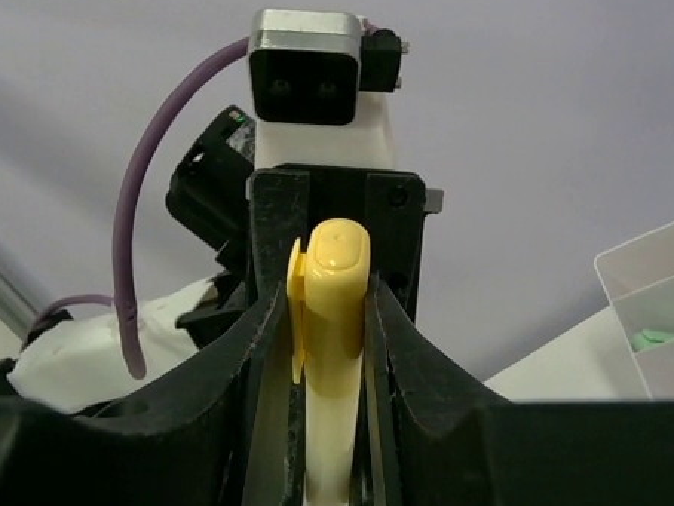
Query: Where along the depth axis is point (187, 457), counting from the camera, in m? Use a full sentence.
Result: The camera is separated from point (187, 457) by 0.061m.
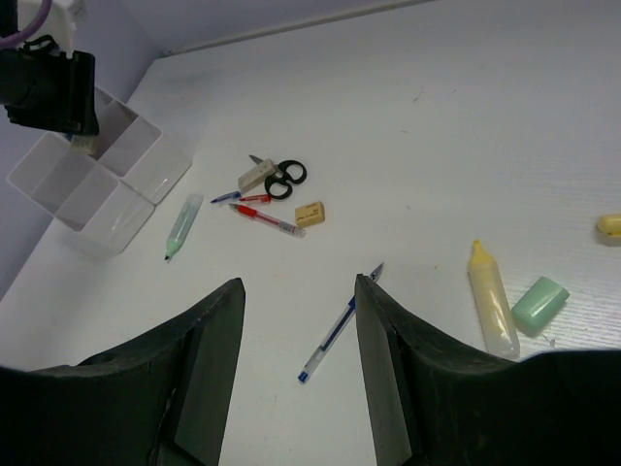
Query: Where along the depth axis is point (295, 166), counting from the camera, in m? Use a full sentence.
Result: The camera is separated from point (295, 166) by 0.503m.
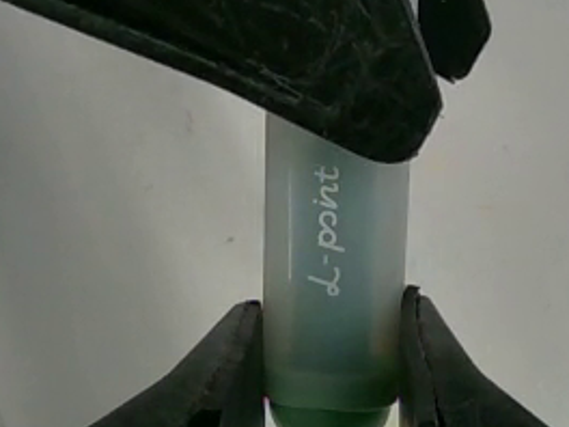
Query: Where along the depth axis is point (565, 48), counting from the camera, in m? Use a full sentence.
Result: The camera is separated from point (565, 48) by 0.363m.
